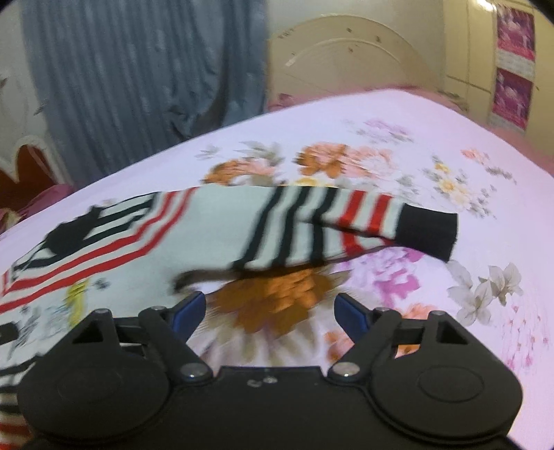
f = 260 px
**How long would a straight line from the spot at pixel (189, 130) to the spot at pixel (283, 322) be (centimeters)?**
144.9

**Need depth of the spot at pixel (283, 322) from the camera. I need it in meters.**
0.213

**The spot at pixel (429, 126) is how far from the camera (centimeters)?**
42.5

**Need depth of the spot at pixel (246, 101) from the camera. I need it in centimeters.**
134.8

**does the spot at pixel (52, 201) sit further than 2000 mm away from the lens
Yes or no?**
No.

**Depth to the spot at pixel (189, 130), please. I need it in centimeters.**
137.7

